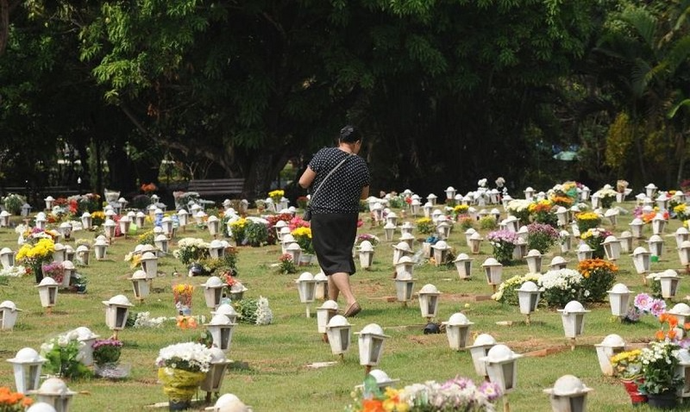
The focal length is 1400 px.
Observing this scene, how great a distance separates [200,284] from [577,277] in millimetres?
4876

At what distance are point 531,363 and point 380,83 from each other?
1008 inches

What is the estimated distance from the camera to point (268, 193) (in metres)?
31.3

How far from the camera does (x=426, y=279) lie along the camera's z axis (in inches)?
694

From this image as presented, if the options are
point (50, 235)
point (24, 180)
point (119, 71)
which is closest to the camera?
point (50, 235)

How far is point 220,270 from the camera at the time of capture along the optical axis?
1831cm

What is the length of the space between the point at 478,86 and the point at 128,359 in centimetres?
2547

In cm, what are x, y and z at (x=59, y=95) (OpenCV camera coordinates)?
(-756, -293, 3712)

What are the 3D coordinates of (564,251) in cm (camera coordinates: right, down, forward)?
(314, 65, 2011)

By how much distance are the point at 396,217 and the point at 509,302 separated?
8.33 metres

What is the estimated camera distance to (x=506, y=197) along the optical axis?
2608 centimetres

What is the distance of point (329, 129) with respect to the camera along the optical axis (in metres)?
33.8

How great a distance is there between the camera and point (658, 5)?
40.6 metres

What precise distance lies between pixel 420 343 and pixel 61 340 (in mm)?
3411

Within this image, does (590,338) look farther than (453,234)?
No

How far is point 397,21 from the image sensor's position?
3216cm

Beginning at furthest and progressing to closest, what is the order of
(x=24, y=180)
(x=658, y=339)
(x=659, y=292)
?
(x=24, y=180) → (x=659, y=292) → (x=658, y=339)

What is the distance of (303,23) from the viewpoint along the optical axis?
33688mm

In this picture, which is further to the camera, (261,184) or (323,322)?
(261,184)

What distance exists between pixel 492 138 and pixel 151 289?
853 inches

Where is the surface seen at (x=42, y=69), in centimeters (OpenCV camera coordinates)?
(-754, -341, 3500)

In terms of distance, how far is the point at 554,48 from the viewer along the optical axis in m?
34.3

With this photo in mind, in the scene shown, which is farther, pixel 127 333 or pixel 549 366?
pixel 127 333
